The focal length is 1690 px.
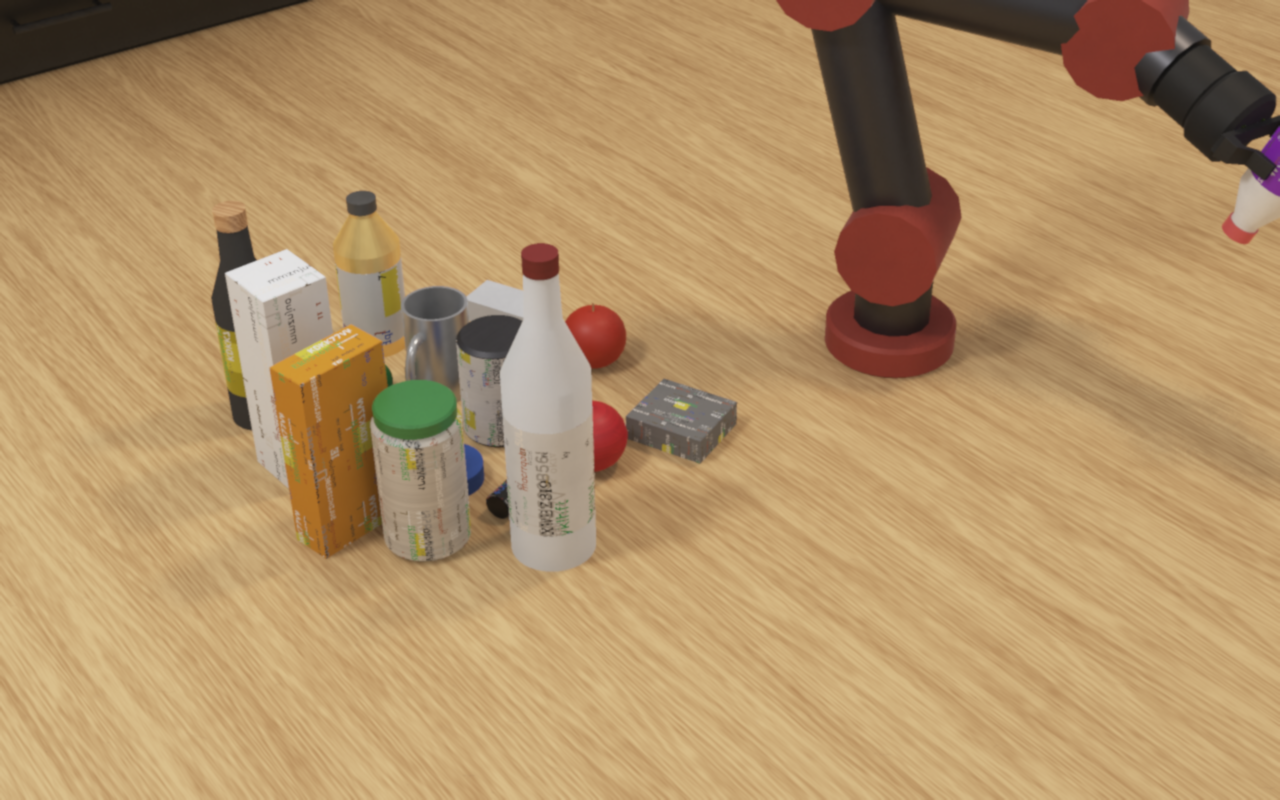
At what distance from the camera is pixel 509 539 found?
151.9 centimetres

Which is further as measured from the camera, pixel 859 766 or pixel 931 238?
pixel 931 238

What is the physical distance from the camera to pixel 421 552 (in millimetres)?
1481

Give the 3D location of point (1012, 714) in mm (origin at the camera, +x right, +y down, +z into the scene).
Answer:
(295, 249, 1337)

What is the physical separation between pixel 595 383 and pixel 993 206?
595mm

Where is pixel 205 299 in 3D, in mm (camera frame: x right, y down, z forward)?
(-479, -111, 1859)

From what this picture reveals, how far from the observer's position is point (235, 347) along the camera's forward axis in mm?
1602

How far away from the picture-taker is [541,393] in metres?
1.374

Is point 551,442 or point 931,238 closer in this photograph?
point 551,442

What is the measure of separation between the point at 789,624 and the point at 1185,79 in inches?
24.21

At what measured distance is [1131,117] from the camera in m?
2.212

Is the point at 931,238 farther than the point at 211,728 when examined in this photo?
Yes

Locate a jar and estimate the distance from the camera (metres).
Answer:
(421,470), 1.429 metres

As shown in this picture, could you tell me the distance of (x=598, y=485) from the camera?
158.2 centimetres

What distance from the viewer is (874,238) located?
64.85 inches

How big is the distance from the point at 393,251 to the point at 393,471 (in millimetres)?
347

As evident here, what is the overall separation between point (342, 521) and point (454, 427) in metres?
0.148

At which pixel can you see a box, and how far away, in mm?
(331, 437), 1442 mm

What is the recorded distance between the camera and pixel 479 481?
5.170ft
